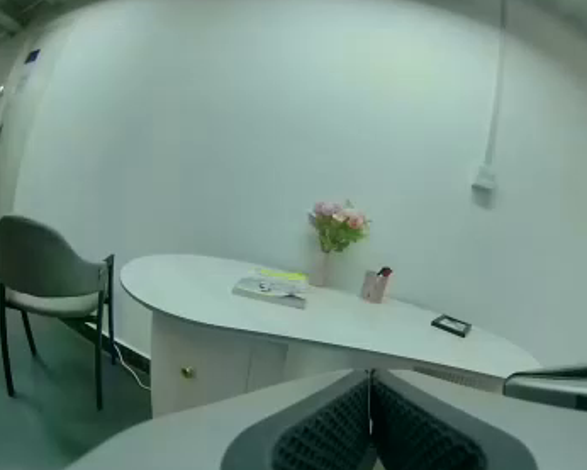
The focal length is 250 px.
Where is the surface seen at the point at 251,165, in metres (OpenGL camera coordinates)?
(-0.185, 0.300, -1.136)

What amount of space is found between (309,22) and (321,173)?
0.79 meters

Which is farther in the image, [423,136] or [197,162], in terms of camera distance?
[197,162]

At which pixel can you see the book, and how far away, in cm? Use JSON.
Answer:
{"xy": [268, 290], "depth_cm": 69.7}

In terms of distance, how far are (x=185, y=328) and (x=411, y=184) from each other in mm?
929

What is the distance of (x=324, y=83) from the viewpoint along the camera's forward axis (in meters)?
1.06

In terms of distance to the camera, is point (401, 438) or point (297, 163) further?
point (297, 163)

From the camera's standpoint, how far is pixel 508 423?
4.4 centimetres

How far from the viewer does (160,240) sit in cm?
125.3

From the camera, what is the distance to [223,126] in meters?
1.17

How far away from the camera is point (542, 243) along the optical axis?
2.671ft

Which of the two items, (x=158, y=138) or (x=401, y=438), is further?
(x=158, y=138)

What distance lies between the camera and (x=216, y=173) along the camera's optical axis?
1178mm

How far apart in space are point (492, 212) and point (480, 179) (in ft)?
0.54

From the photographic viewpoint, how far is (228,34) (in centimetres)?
118.8

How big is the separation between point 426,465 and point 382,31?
145.2 cm

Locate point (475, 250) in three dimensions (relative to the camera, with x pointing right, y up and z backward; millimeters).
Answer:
(761, -61, -899)

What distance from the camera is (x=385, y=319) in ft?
2.29
